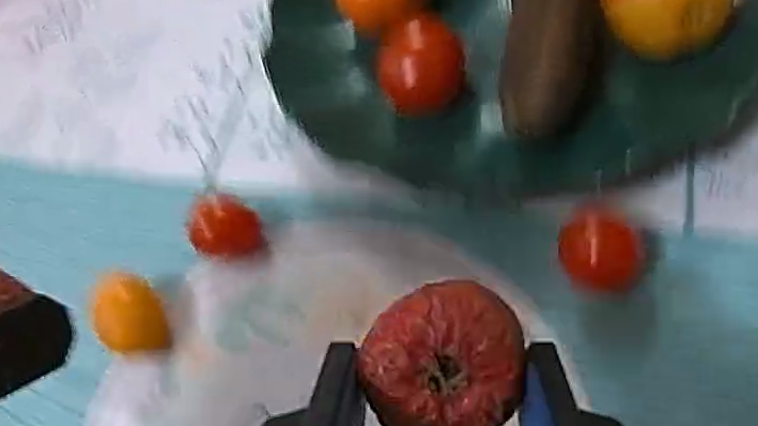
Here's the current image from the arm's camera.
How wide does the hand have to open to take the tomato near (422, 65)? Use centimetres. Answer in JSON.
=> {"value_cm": 3.5}
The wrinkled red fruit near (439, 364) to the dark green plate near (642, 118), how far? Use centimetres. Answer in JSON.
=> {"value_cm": 14.6}
